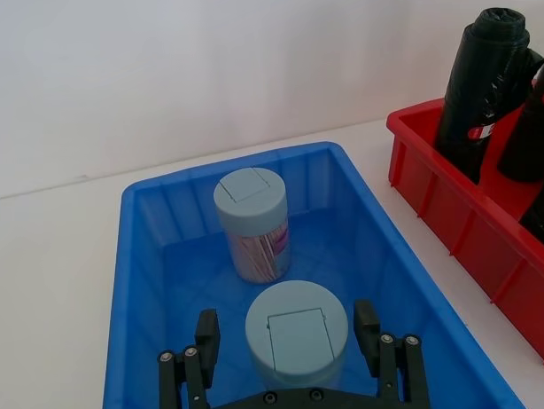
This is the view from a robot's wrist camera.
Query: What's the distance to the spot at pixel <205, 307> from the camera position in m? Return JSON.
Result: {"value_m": 0.264}
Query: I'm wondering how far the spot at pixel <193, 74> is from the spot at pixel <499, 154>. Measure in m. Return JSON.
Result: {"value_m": 0.323}
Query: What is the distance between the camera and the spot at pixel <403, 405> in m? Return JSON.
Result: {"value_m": 0.128}
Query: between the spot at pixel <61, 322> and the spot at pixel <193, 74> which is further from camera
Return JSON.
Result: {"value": "spot at pixel <193, 74>"}
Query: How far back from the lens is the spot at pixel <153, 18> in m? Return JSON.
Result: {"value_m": 0.306}
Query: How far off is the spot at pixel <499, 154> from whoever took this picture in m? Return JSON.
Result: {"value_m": 0.357}
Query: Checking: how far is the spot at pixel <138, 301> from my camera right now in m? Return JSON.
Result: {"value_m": 0.208}
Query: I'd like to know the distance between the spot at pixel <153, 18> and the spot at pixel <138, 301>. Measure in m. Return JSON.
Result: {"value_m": 0.245}
